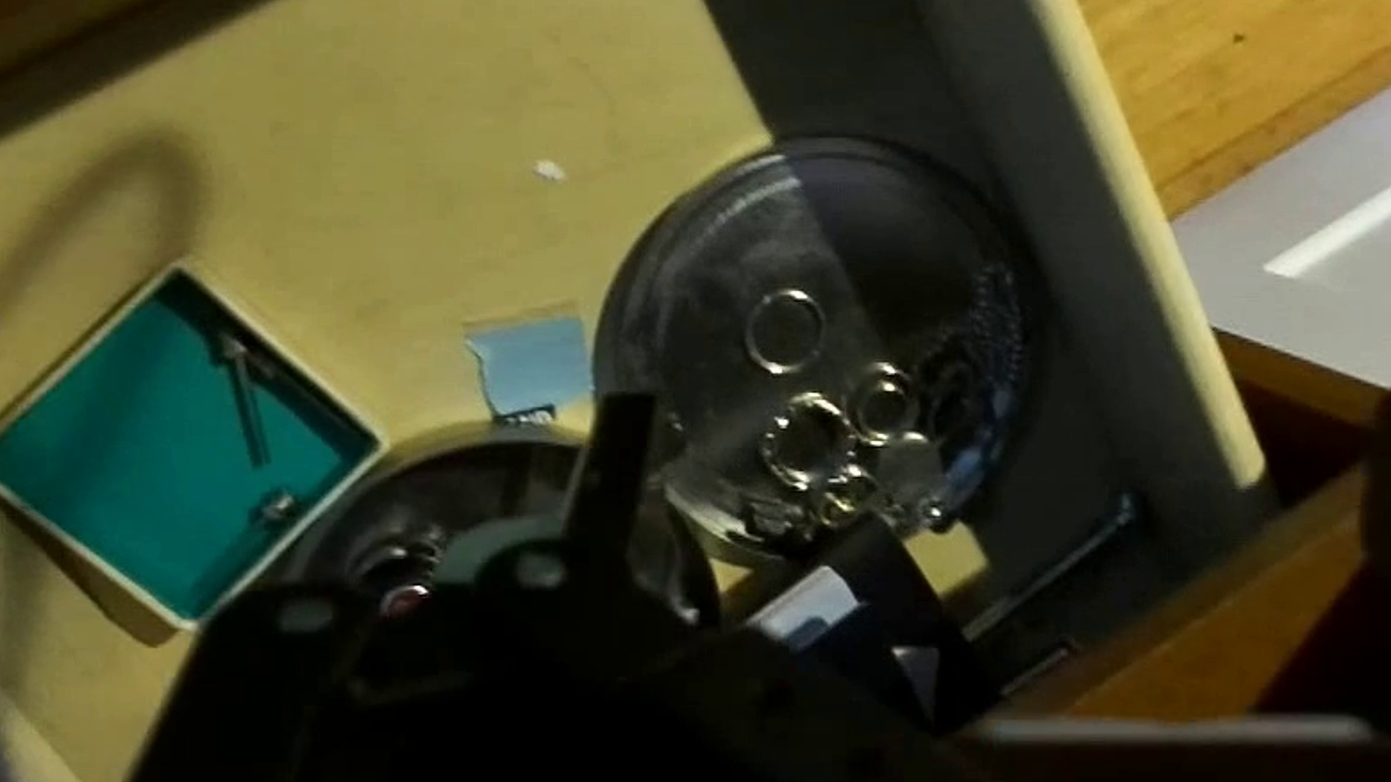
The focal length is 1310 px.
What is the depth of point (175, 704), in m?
0.098
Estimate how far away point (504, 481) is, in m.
0.364
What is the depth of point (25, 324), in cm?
32.8
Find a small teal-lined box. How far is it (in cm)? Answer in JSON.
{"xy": [122, 457], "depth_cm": 33.4}
